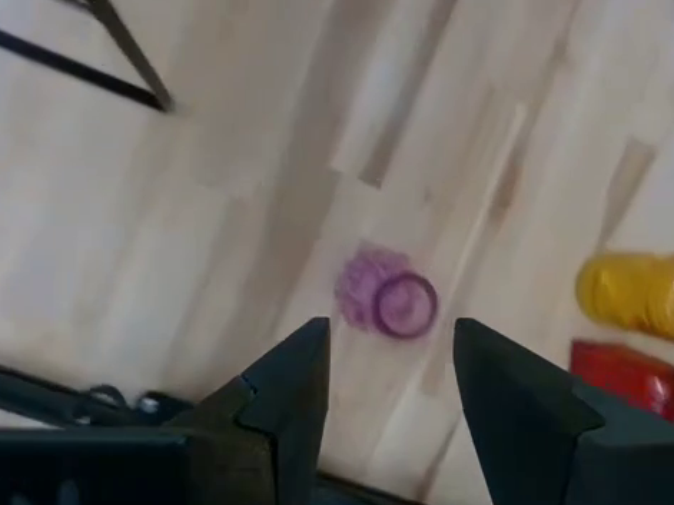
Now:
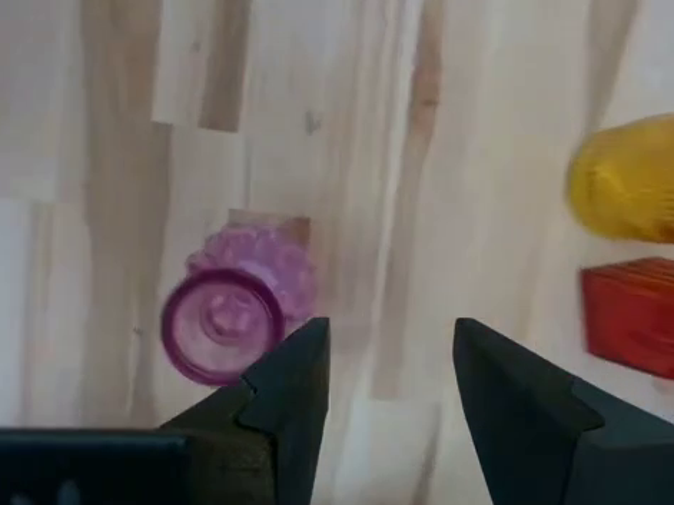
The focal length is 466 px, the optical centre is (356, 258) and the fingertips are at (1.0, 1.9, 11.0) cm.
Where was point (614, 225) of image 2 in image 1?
[604, 314]
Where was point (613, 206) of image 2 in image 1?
[606, 302]
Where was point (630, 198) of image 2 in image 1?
[619, 299]
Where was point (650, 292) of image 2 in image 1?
[618, 362]
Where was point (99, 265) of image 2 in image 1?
[264, 252]
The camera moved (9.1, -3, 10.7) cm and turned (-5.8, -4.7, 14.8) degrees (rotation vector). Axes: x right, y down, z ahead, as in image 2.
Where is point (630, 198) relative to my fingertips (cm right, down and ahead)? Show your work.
Same point in image 1: (619, 299)
Lens distortion: small, but there's too little parallax to triangulate reliably
Depth ≈ 21.8 cm
Right of the camera ≈ 13.0 cm
Down from the camera ≈ -2.9 cm
From the fingertips = (right, down, depth) − fingertips = (13.0, -2.9, 21.8) − (1.0, 1.9, 11.0) = (12.0, -4.8, 10.8) cm
Would the fingertips close on that exact spot? no
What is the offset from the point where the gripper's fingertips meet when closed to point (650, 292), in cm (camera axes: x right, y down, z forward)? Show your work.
Same point in image 1: (618, 362)
Lens distortion: small
Corrected for the turn = (618, 362) rotated by (5.8, 4.7, -14.8) degrees = (680, 240)
Parallax in y = 240 − 292 = -52 px
Pixels from centre = 240 − 258 = -18 px
Depth = (focal length × move down − pixels from centre × move ahead) / parallax = (466 × (-3) − (-18) × 10.7) / (-52) = (-1398 − (-192.6)) / (-52) = -1205.4 / (-52) = 23.2 cm
Right of the camera ≈ 14.8 cm
Down from the camera ≈ 1.7 cm
From the fingertips = (right, down, depth) − fingertips = (14.8, 1.7, 23.2) − (1.0, 1.9, 11.0) = (13.8, -0.2, 12.2) cm
Would the fingertips close on that exact spot? no
